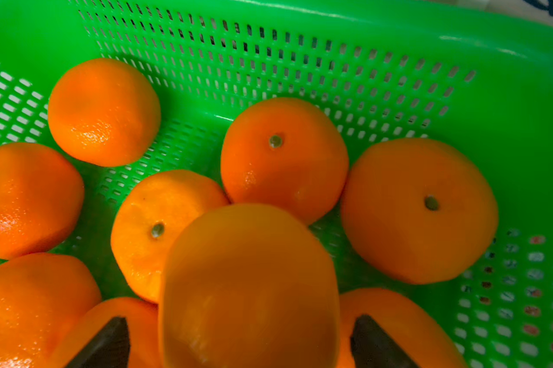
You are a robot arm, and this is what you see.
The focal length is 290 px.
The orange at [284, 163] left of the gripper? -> No
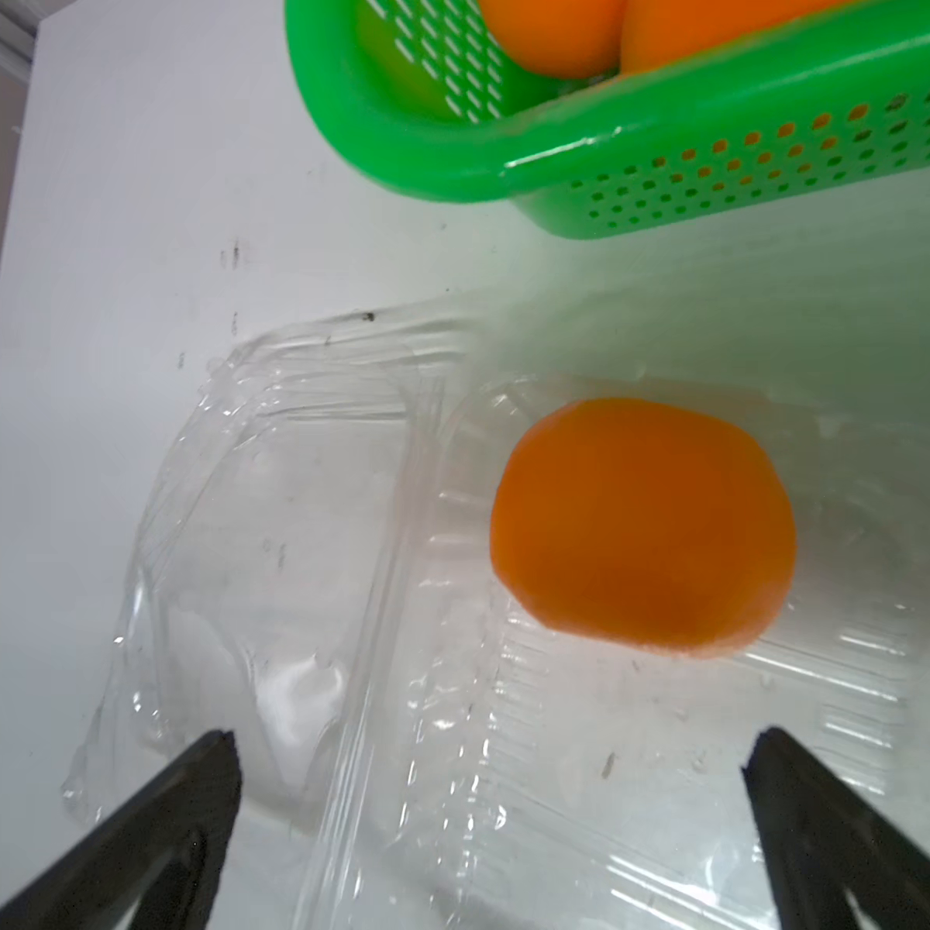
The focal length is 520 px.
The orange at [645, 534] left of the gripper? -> No
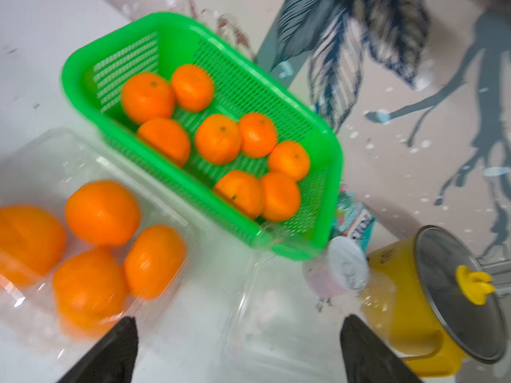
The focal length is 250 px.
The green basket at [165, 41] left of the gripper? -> Yes
